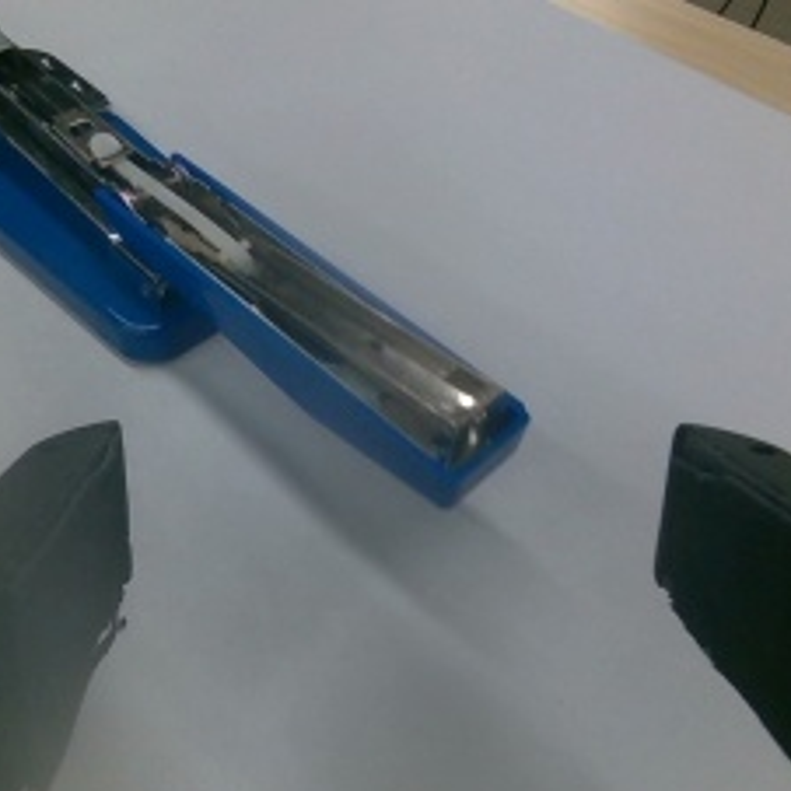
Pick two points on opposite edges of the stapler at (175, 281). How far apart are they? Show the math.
Physical size ≈ 4.7 cm
Opposite edges: (124, 351), (238, 196)
Apparent size = √((238 − 124)² + (351 − 196)²) = 192 px
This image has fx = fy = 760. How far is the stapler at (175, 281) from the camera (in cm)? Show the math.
Distance from the camera = focal length × physical size ÷ apparent size = 760 × 4.7 ÷ 192 = 18.6 cm
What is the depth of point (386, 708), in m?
0.14
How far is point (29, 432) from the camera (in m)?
0.18
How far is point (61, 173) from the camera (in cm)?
20.0
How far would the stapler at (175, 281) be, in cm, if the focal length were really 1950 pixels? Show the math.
Distance from the camera = focal length × physical size ÷ apparent size = 1950 × 4.7 ÷ 192 = 47.7 cm
